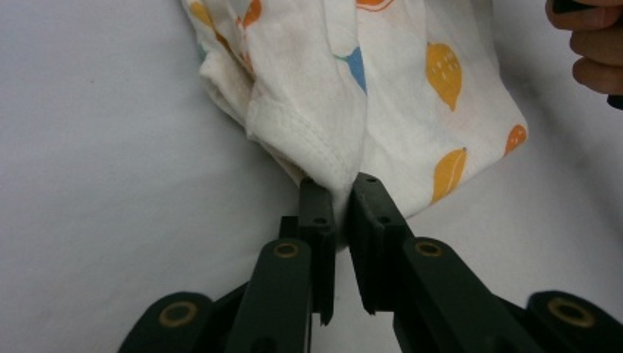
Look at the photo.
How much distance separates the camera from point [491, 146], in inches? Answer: 6.2 inches
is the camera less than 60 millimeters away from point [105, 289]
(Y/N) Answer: N
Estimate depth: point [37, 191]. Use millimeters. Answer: 84 millimeters
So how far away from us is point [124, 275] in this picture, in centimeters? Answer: 8.9 centimeters
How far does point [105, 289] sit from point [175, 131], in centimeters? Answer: 5.0 centimeters
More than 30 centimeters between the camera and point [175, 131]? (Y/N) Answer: N
